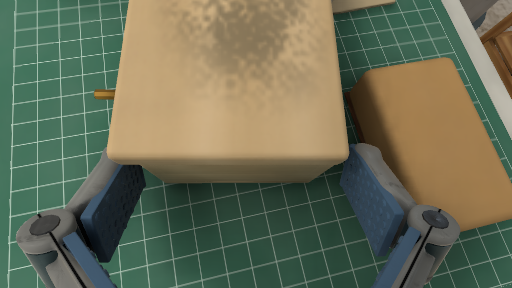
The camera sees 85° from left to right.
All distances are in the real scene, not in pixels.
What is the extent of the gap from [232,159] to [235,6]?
0.064 meters

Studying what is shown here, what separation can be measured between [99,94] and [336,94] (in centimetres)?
8.9

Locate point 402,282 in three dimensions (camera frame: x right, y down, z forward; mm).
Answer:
(39, 37, 75)

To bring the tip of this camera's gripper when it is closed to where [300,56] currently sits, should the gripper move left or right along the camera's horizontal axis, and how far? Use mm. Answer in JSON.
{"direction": "right", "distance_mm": 23}

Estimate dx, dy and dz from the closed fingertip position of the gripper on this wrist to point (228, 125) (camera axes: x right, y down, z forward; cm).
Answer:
(-0.5, -1.6, -3.6)

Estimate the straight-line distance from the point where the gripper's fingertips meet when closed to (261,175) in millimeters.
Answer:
10

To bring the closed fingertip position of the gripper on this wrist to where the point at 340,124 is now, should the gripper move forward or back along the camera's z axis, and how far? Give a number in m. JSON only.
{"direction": "back", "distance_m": 0.032}

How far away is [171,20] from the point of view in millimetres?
112

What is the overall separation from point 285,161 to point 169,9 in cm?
7.6

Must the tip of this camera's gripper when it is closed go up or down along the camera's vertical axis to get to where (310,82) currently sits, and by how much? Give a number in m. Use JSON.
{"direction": "up", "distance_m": 0.033}

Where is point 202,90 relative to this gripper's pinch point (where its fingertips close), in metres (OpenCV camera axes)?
(-0.014, -0.029, -0.032)

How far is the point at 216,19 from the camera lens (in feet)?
0.373

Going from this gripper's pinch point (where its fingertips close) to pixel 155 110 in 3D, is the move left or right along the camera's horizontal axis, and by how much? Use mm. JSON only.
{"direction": "left", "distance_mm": 30}

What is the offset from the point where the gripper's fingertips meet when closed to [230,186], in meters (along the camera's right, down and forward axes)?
(-0.009, 0.014, 0.020)

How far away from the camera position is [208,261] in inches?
5.65

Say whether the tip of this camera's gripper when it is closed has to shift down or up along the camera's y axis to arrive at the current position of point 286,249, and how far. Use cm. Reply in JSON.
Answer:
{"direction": "down", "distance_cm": 4.6}

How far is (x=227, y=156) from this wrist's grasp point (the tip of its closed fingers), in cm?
3.9

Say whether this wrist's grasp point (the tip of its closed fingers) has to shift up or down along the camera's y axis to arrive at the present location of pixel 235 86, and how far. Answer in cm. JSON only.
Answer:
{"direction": "up", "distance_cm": 3.1}

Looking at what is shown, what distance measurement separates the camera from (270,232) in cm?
15.0

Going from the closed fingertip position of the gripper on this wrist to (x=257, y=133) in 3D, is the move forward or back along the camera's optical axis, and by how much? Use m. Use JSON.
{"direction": "back", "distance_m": 0.036}
